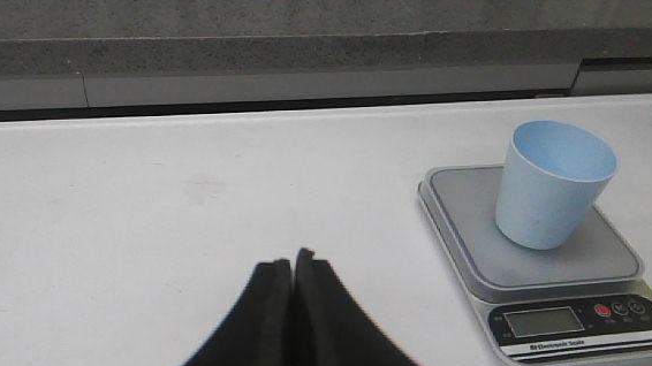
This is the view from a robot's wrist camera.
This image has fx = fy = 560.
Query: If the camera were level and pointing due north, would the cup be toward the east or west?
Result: east
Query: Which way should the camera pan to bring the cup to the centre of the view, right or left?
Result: right
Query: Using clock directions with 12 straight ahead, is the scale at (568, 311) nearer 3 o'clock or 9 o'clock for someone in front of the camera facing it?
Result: 9 o'clock
